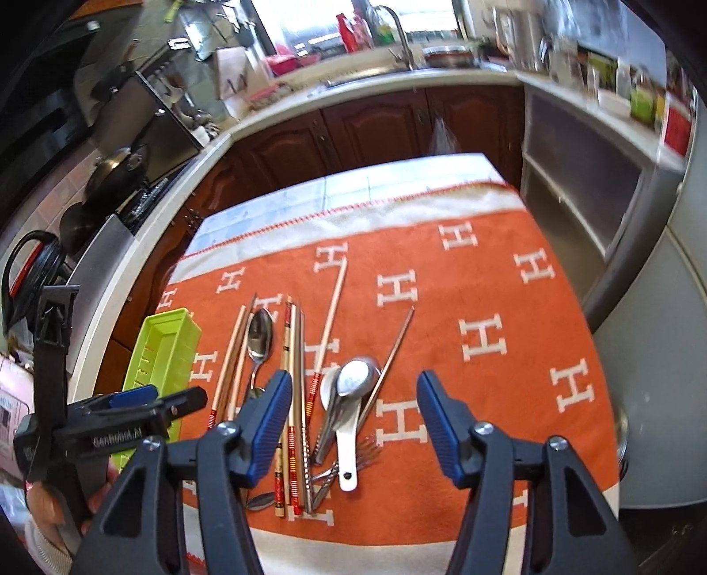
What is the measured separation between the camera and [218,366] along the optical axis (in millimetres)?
318

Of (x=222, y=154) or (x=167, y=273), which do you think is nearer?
(x=167, y=273)

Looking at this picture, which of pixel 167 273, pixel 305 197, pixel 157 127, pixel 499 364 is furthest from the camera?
pixel 157 127

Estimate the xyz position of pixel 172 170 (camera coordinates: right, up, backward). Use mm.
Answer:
(-739, 543, -814)

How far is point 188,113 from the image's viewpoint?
789 mm

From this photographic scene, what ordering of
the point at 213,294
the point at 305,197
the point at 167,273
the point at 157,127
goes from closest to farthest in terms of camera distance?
the point at 213,294
the point at 305,197
the point at 167,273
the point at 157,127

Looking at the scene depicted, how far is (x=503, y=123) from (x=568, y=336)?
92.7cm

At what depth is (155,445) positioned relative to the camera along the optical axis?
62mm

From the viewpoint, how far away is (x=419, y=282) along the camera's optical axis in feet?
1.01

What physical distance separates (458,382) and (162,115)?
827mm

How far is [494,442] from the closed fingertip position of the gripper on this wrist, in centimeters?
7.5

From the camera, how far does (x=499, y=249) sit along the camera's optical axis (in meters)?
0.30

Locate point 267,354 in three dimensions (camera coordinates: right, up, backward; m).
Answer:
(-0.101, -0.057, -0.301)

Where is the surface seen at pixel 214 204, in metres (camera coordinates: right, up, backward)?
(-0.444, 0.319, -0.733)

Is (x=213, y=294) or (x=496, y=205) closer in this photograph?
(x=496, y=205)

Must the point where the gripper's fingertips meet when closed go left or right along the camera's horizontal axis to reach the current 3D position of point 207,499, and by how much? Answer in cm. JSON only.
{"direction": "left", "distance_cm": 3.8}

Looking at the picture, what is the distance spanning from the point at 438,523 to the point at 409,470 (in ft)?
0.19

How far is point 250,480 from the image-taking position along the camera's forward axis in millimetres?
64

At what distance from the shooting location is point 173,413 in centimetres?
14.7

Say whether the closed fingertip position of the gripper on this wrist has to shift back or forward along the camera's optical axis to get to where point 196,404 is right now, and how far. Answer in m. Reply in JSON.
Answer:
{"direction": "forward", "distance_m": 0.046}

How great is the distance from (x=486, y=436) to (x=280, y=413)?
0.257ft

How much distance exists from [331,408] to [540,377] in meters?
0.20

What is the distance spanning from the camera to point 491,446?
0.218ft

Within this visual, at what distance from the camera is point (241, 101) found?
0.91m

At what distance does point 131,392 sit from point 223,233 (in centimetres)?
41.0

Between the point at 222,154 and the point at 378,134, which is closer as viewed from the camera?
the point at 222,154

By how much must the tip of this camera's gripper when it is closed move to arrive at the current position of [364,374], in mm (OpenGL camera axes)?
(8, -28, -116)
